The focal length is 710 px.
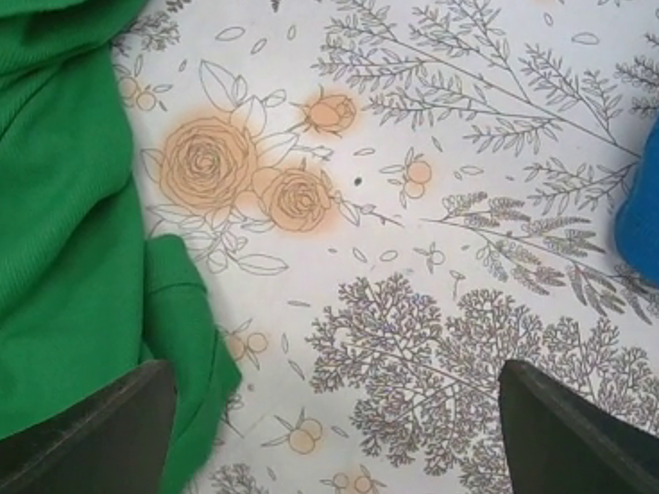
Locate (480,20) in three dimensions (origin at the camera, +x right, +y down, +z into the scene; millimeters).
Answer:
(65, -96, 304)

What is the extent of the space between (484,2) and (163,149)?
150 mm

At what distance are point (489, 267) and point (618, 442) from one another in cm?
19.8

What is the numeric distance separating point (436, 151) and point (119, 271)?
137 mm

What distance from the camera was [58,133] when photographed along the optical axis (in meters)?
0.279

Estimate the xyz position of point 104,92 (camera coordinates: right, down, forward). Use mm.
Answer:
(-90, -62, 286)

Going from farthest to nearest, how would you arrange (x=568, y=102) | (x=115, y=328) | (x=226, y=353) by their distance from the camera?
1. (x=568, y=102)
2. (x=226, y=353)
3. (x=115, y=328)

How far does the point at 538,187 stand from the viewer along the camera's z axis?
0.964ft

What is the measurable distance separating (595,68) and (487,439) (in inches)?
6.39

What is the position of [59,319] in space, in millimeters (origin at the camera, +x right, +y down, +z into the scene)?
(-99, 27, 258)

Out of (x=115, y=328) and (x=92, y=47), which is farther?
(x=92, y=47)

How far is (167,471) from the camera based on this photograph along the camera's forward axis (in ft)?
0.835

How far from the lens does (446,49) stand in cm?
30.3

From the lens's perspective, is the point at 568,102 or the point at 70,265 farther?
the point at 568,102

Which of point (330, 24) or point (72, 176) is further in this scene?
point (330, 24)

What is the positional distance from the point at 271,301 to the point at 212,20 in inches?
4.86

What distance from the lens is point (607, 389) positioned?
0.924ft

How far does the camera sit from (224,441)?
28.2 cm

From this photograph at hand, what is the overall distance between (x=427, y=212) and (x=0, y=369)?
0.175 m

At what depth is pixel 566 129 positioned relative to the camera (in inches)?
11.69

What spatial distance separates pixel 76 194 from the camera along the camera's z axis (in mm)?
267

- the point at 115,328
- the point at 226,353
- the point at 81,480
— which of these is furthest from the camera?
the point at 226,353

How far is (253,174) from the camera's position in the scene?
0.976 ft
